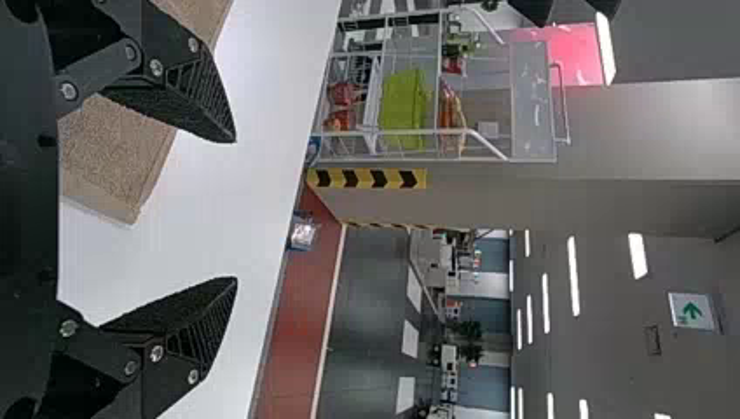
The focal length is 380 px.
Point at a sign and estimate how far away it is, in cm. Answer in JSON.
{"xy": [692, 315], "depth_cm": 251.6}
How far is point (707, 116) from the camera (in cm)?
209.0
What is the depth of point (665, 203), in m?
2.210
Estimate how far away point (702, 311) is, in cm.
251.3
